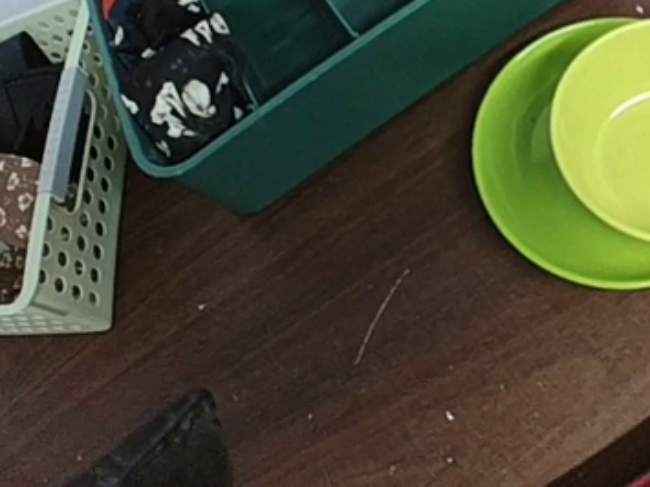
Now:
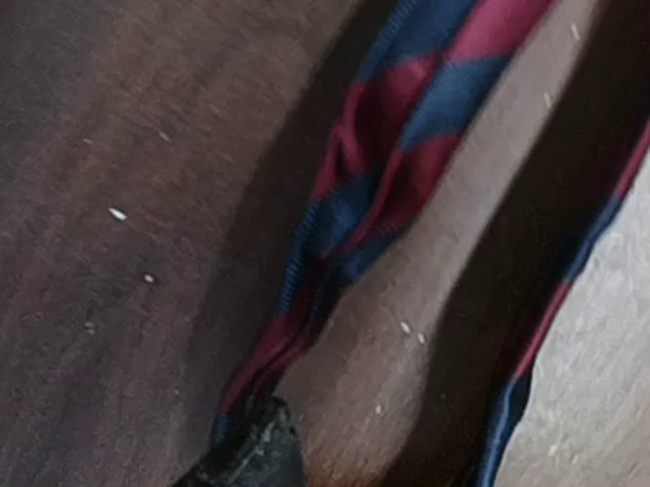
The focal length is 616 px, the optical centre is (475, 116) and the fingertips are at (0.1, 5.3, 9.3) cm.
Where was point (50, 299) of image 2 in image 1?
[373, 441]
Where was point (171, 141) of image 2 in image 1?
[505, 391]
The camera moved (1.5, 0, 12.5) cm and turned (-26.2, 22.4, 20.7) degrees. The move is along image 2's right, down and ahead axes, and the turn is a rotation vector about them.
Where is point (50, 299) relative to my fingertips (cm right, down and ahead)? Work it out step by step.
Same point in image 1: (373, 441)
Lens distortion: too large to triangulate
Depth ≈ 15.9 cm
Right of the camera ≈ -13.6 cm
Down from the camera ≈ 5.8 cm
From the fingertips = (right, down, depth) − fingertips = (-13.6, 5.8, 15.9) − (0.1, 5.3, 9.3) = (-13.7, 0.5, 6.6) cm
Is that point where the fingertips would close? no
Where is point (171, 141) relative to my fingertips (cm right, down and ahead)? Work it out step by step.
Same point in image 1: (505, 391)
Lens distortion: too large to triangulate
Depth ≈ 16.6 cm
Right of the camera ≈ -8.9 cm
Down from the camera ≈ 0.7 cm
From the fingertips = (right, down, depth) − fingertips = (-8.9, 0.7, 16.6) − (0.1, 5.3, 9.3) = (-9.0, -4.6, 7.3) cm
Is that point where the fingertips would close? no
